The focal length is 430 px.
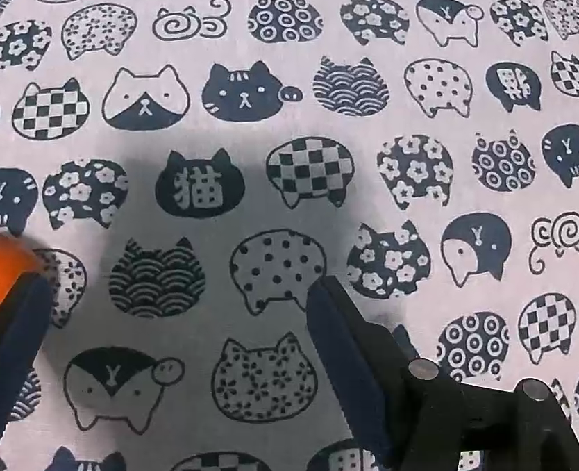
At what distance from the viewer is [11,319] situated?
8.0 cm

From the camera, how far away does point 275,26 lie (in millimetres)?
207

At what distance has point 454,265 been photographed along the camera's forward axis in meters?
0.194

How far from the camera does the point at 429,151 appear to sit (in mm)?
205

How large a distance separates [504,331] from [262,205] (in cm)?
13.5

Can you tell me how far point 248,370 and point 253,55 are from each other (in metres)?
0.149

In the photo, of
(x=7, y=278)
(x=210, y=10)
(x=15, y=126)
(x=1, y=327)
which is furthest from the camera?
(x=210, y=10)

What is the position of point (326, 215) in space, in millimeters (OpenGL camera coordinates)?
(17, 9, -191)

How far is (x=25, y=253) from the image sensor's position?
142 millimetres

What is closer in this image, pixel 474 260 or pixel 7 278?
pixel 7 278

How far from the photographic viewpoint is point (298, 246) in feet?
0.611

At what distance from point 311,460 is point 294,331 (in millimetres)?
55

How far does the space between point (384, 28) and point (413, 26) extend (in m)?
0.019

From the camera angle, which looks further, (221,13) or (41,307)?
(221,13)

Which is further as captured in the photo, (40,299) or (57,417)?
(57,417)

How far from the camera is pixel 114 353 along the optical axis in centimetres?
16.0

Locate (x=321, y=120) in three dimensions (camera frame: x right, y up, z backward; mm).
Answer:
(16, 54, -201)

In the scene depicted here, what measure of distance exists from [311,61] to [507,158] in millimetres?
119

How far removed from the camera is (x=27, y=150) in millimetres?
175

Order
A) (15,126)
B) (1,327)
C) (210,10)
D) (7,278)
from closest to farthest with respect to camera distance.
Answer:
(1,327) → (7,278) → (15,126) → (210,10)

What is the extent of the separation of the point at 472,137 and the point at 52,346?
22.6 centimetres

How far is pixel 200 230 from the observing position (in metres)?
0.182

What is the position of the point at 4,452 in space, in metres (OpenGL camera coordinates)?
(-0.110, -0.098, -0.135)
